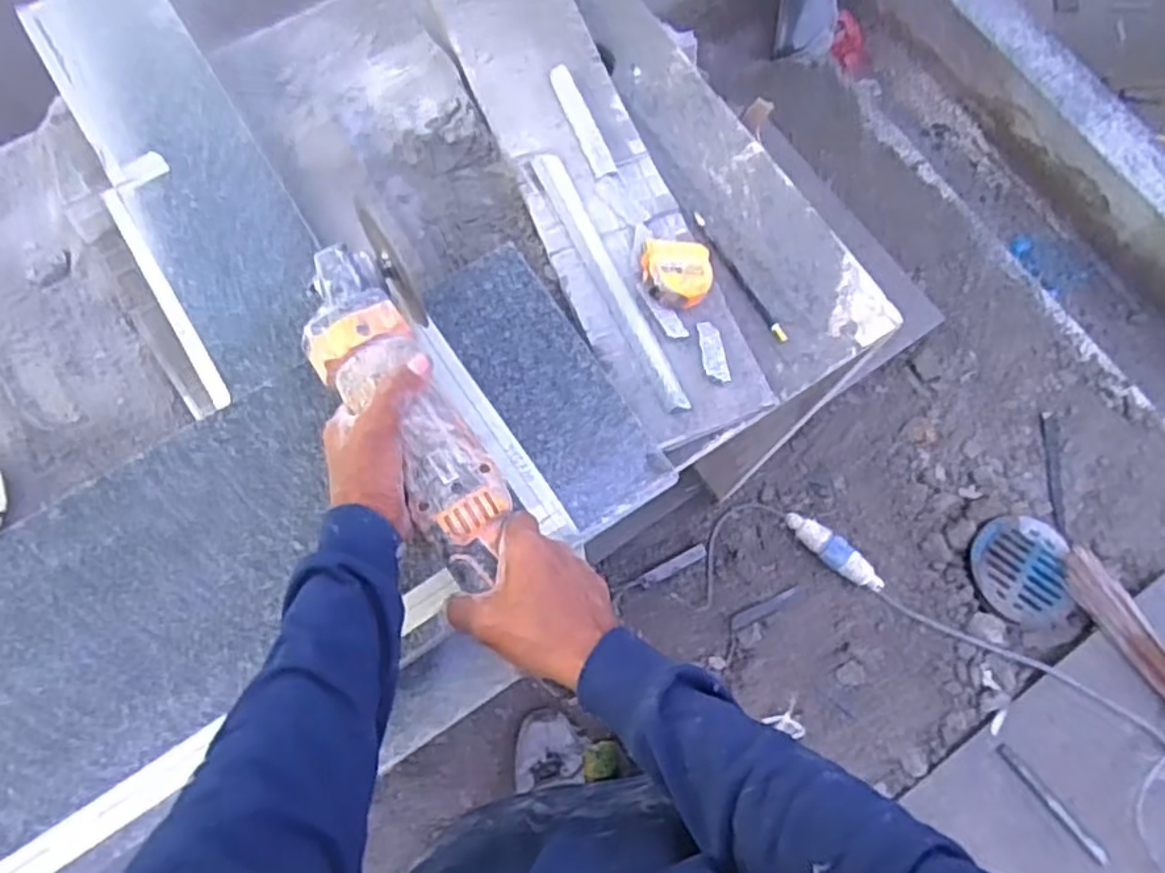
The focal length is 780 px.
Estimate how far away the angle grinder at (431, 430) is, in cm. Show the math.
Edge pixels: (323, 248), (493, 587)
Physical size ~ 27.5 cm
Apparent size = sqrt((493 - 323)**2 + (587 - 248)**2) = 379 px
Depth = focal length * physical size / apparent size = 780 * 27.5 / 379 = 56.6 cm
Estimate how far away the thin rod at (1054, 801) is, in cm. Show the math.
Edge pixels: (998, 743), (1106, 864)
Physical size ~ 26.6 cm
Apparent size = sqrt((1106 - 998)**2 + (864 - 743)**2) = 162 px
Depth = focal length * physical size / apparent size = 780 * 26.6 / 162 = 128.1 cm
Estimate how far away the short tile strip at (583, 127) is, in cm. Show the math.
Edge pixels: (555, 66), (608, 176)
Physical size ~ 11.5 cm
Apparent size = sqrt((608 - 555)**2 + (176 - 66)**2) = 122 px
Depth = focal length * physical size / apparent size = 780 * 11.5 / 122 = 73.5 cm
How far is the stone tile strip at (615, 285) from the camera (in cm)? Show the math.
Edge pixels: (539, 154), (678, 410)
Physical size ~ 25.9 cm
Apparent size = sqrt((678 - 539)**2 + (410 - 154)**2) = 291 px
Depth = focal length * physical size / apparent size = 780 * 25.9 / 291 = 69.4 cm
